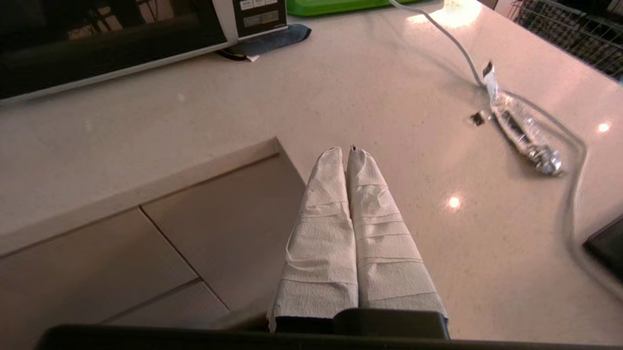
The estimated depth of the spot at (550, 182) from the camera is 0.41 meters.
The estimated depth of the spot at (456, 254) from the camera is 0.36 meters.
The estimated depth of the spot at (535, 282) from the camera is 0.34 meters.
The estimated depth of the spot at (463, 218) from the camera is 0.39 meters.
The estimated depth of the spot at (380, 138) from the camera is 0.47 meters.
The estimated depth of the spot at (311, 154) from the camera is 0.46 meters.
